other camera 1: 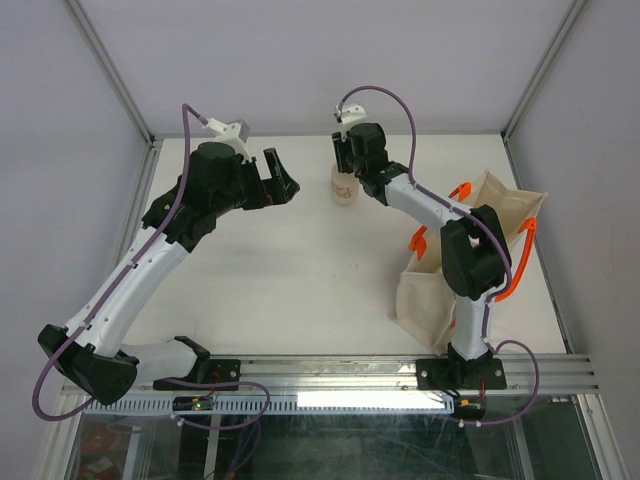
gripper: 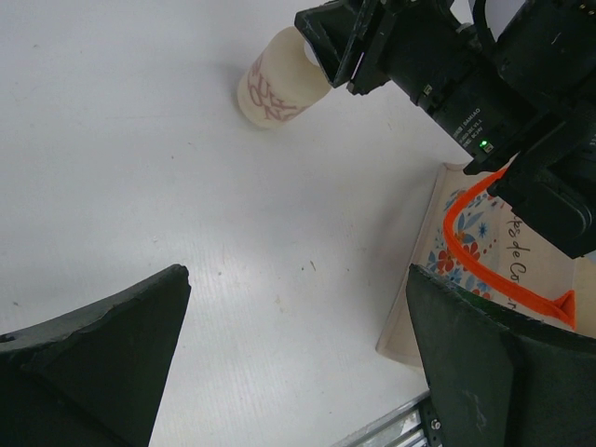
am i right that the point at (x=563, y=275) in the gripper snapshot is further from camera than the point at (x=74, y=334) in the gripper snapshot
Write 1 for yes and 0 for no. 1
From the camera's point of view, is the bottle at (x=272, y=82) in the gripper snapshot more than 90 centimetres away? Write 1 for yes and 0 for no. 0
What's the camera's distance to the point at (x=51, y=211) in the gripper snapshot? About 36 centimetres
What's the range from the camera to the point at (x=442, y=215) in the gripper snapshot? About 57 centimetres
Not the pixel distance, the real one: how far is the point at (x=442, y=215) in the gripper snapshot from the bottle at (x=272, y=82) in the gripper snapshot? About 35 centimetres
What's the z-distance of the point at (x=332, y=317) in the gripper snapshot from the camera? About 49 centimetres
